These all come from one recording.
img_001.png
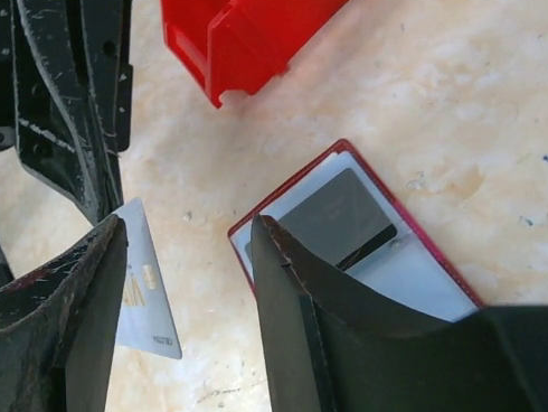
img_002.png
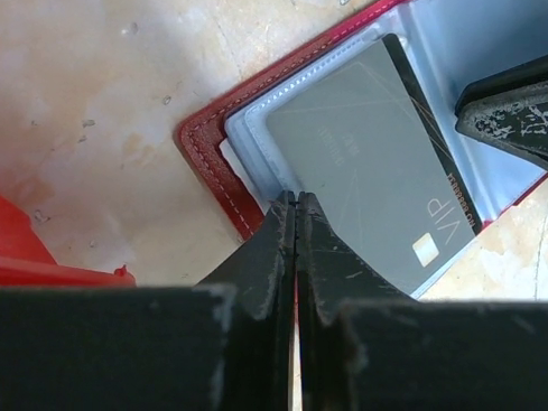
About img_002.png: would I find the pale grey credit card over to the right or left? right
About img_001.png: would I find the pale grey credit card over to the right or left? left
